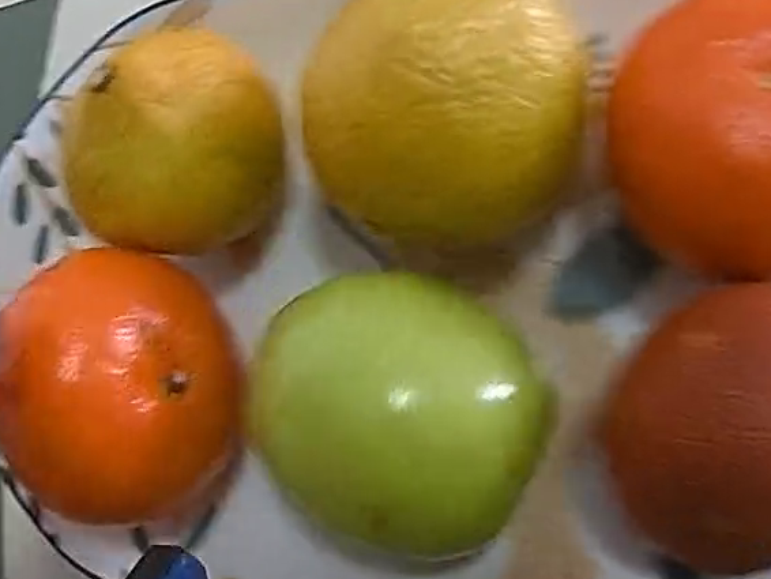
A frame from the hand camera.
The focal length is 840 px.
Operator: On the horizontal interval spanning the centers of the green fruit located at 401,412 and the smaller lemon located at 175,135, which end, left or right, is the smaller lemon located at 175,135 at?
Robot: Left.
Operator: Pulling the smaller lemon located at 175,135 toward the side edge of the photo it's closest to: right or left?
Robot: Left.
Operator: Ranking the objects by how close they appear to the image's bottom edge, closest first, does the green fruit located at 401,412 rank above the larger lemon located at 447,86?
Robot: Yes.
